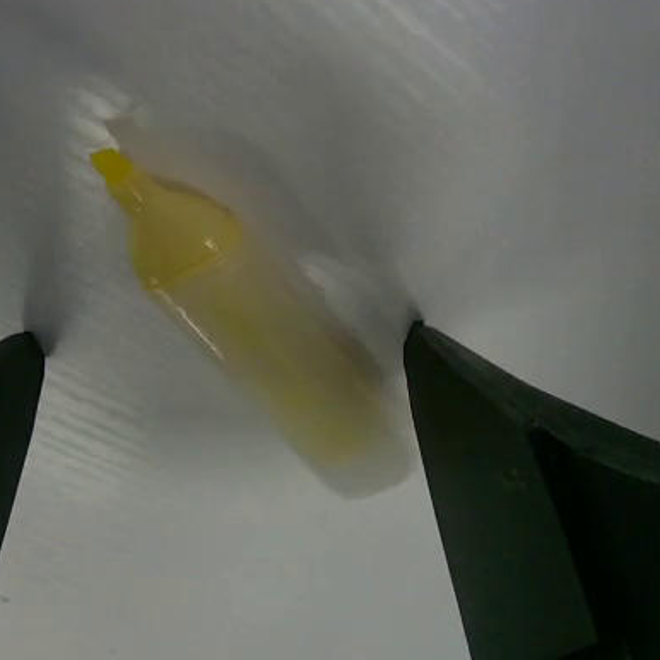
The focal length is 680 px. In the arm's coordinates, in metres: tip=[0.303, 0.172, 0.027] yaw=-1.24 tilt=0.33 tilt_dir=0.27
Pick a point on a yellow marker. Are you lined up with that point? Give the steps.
Yellow marker: at (271, 334)
Going straight down, the gripper lands at: (222, 341)
Error right in the picture: about 0.010 m
Error up in the picture: about 0.003 m
Picture right, in the arm's axes = (cos(yaw), sin(yaw)) = (cos(-1.24), sin(-1.24)) = (0.325, -0.946)
Picture up, in the arm's axes = (-sin(yaw), cos(yaw)) = (0.946, 0.325)
Move = error right * picture right + error up * picture up = 0.010 * (0.325, -0.946) + 0.003 * (0.946, 0.325) = (0.006, -0.008) m
Target = tip + move = (0.303, 0.172) + (0.006, -0.008) = (0.309, 0.164) m
Length of the move = sqrt(0.006^2 + (-0.008)^2) = 0.010 m
Lined up (within 0.02 m)? 0.010 < 0.02, so yes
